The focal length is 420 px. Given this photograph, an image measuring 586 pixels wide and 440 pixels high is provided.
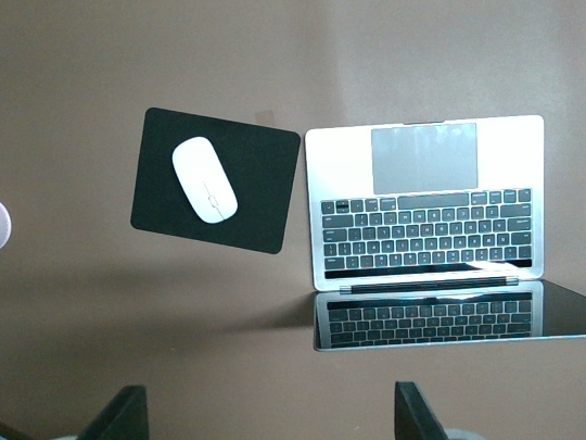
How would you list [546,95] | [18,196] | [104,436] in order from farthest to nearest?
[18,196]
[546,95]
[104,436]

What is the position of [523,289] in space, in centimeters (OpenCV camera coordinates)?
(28.3, 8.5, 50.7)

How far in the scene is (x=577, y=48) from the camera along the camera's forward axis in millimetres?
525

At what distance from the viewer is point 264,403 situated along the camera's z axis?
1.888 ft

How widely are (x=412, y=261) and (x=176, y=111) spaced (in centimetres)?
36.5

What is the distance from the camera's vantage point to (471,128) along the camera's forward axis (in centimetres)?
53.3

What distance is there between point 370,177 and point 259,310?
9.02 inches

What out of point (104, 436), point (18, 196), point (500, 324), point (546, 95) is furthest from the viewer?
point (18, 196)

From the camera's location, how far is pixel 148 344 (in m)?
0.577

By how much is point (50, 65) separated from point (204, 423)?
523mm

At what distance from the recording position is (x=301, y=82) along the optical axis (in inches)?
21.40

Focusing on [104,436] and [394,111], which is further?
[394,111]

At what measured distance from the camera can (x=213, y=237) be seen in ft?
1.840

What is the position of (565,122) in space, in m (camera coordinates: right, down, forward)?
(0.349, -0.125, 0.532)

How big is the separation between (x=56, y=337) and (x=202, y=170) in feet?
1.035

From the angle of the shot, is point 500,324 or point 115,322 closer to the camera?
point 500,324

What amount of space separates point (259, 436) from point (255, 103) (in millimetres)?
454

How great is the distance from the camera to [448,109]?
0.538 metres

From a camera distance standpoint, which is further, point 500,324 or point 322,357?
point 322,357

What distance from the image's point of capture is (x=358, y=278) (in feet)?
1.812

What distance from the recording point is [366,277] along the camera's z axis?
55.1 centimetres

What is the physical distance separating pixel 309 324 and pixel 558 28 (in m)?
0.492

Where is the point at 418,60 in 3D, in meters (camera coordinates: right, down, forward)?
(0.159, -0.202, 0.535)
